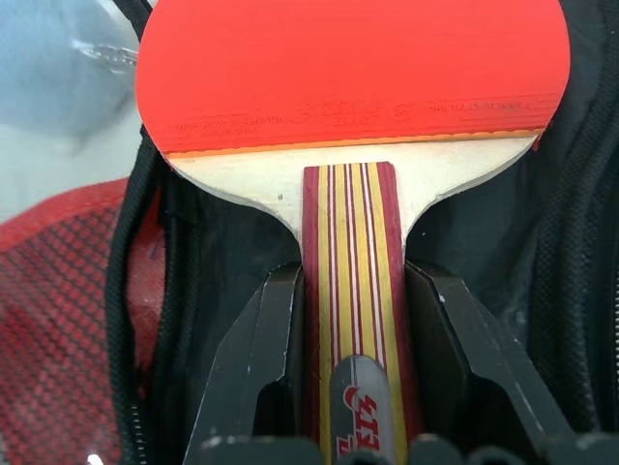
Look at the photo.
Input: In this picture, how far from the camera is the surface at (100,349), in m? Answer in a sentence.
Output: Measured from the camera, the surface at (100,349) is 0.115 m away.
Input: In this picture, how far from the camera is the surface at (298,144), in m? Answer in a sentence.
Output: Measured from the camera, the surface at (298,144) is 0.108 m away.
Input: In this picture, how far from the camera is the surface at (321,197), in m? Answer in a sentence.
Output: Measured from the camera, the surface at (321,197) is 0.097 m away.
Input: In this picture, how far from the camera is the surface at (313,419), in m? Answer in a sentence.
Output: Measured from the camera, the surface at (313,419) is 0.075 m away.
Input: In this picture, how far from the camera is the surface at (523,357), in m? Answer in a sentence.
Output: Measured from the camera, the surface at (523,357) is 0.060 m away.
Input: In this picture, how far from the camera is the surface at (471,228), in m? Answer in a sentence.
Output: Measured from the camera, the surface at (471,228) is 0.117 m away.
